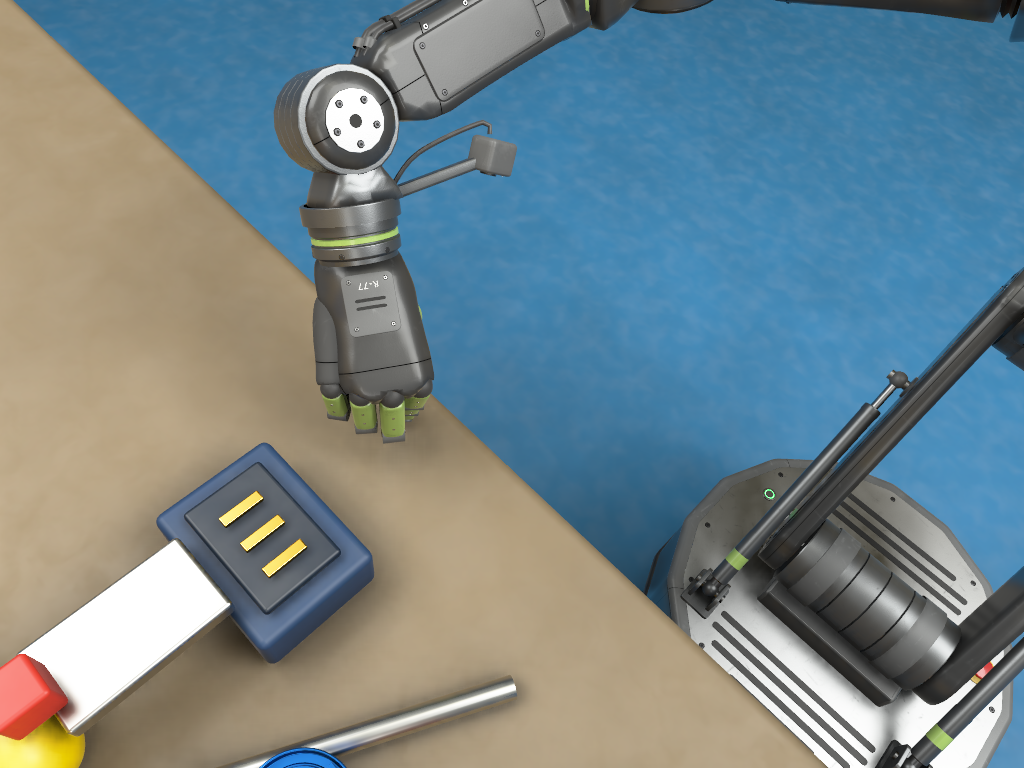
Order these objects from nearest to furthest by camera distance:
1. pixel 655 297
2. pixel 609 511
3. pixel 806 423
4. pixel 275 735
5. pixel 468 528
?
pixel 275 735 < pixel 468 528 < pixel 609 511 < pixel 806 423 < pixel 655 297

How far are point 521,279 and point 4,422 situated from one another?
4.089 feet

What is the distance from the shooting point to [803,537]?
3.492 ft

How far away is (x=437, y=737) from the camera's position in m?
0.495

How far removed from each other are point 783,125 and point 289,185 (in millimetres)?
1337

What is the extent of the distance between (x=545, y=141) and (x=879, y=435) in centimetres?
125.7

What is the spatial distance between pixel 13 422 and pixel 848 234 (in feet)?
6.096

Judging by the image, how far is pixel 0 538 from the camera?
53.2 cm

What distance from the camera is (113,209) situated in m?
0.699

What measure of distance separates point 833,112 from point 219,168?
166.6 centimetres

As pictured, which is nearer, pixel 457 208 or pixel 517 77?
pixel 457 208

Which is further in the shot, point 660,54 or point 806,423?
point 660,54

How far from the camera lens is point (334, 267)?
1.661 ft

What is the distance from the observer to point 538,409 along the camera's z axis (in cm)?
155.0

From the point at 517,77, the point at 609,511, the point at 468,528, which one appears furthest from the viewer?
the point at 517,77

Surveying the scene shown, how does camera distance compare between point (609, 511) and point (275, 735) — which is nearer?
point (275, 735)

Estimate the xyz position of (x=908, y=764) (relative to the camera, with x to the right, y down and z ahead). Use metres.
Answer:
(0.511, 0.491, 0.992)

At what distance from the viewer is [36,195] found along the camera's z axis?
0.697m

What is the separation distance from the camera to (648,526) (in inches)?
56.70

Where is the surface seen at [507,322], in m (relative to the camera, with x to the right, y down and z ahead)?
(-0.010, -0.133, 1.658)

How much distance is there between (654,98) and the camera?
2.129 metres

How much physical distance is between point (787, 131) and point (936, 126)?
1.538ft

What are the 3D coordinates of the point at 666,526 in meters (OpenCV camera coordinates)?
(0.290, 0.267, 1.444)
